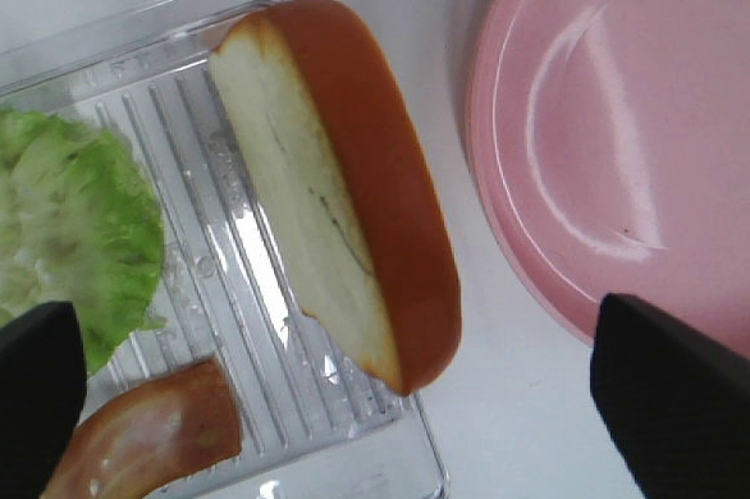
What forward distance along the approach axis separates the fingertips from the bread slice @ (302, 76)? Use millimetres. about 25 millimetres
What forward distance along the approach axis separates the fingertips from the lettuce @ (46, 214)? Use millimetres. about 117 millimetres
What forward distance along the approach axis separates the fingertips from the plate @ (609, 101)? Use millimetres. about 146 millimetres
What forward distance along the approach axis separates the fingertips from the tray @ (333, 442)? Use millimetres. about 114 millimetres
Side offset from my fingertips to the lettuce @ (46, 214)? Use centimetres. 10.7 centimetres left
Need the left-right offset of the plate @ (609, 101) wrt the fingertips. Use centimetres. 11.1 centimetres right
